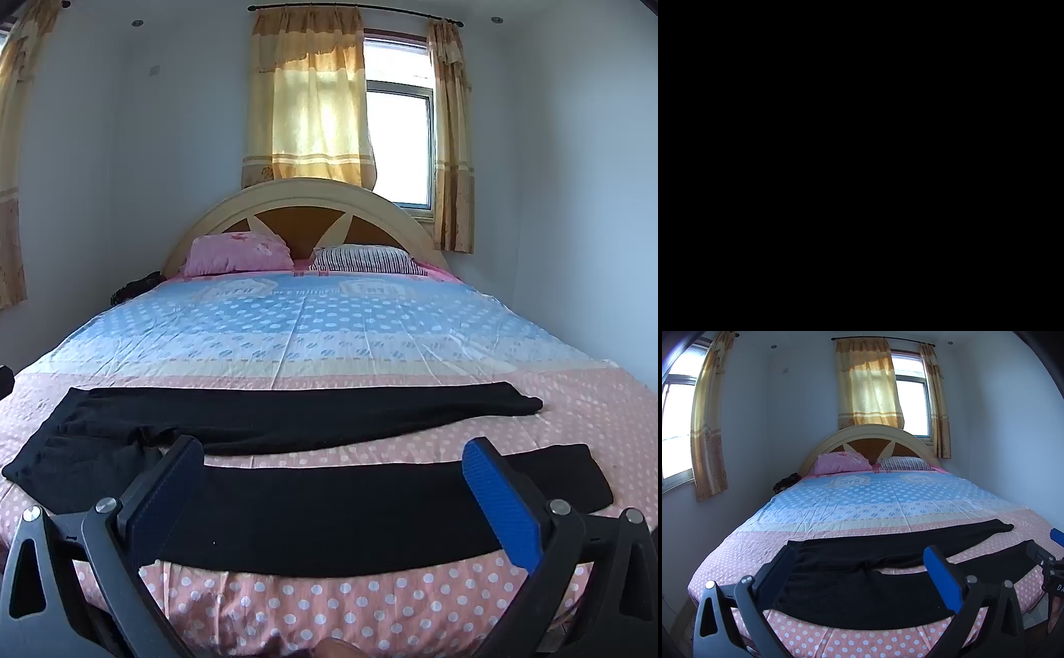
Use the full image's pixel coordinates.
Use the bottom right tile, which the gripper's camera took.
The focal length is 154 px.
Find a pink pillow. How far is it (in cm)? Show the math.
Pixel: (841, 463)
Edge pixels: (814, 465), (868, 460)
Apparent size = sqrt((868 - 814)**2 + (465 - 460)**2) = 54 px
Physical size ~ 57.7 cm
Distance from the camera = focal length * physical size / apparent size = 154 * 57.7 / 54 = 164.6 cm
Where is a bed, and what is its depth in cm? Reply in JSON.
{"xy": [863, 497], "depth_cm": 86.0}
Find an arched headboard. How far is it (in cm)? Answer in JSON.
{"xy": [871, 432], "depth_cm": 178.5}
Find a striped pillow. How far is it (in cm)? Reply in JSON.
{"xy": [903, 463], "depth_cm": 162.4}
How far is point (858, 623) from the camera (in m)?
0.211
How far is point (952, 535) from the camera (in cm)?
42.9
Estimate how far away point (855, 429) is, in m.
1.776
